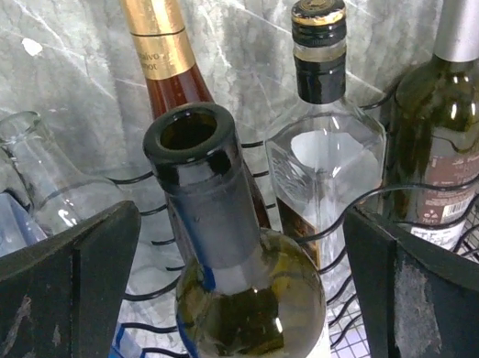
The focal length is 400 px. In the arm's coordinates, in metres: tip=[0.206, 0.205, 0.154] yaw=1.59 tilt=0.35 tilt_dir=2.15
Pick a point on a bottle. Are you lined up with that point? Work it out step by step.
Bottle: pixel (250, 294)
Going straight down, the gripper lands at: (241, 209)
Error right in the image ≈ 0.000 m
Error up in the image ≈ -0.040 m
Image right, in the arm's axes = (cos(yaw), sin(yaw)) = (cos(1.59), sin(1.59)) = (-0.019, 1.000)
Image up, in the arm's axes = (-sin(yaw), cos(yaw)) = (-1.000, -0.019)
Move = error right × image right + error up × image up = 0.000 × (-0.019, 1.000) + (-0.040) × (-1.000, -0.019) = (0.040, 0.001) m
Goal = tip + move = (0.206, 0.205) + (0.040, 0.001) = (0.246, 0.206) m
Distance to move = √(0.040² + 0.001²) = 0.040 m
Lined up (within 0.02 m)? 0.040 ≥ 0.02, so no
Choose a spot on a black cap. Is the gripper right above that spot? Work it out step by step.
Black cap: pixel (318, 14)
Going straight down, the gripper lands at: (241, 209)
Error right in the image ≈ 0.063 m
Error up in the image ≈ 0.039 m
Image right, in the arm's axes = (cos(yaw), sin(yaw)) = (cos(1.59), sin(1.59)) = (-0.019, 1.000)
Image up, in the arm's axes = (-sin(yaw), cos(yaw)) = (-1.000, -0.019)
Move = error right × image right + error up × image up = 0.063 × (-0.019, 1.000) + 0.039 × (-1.000, -0.019) = (-0.040, 0.062) m
Goal = tip + move = (0.206, 0.205) + (-0.040, 0.062) = (0.166, 0.267) m
Distance to move = √((-0.040)² + 0.062²) = 0.074 m
Lined up (within 0.02 m)? 0.074 ≥ 0.02, so no
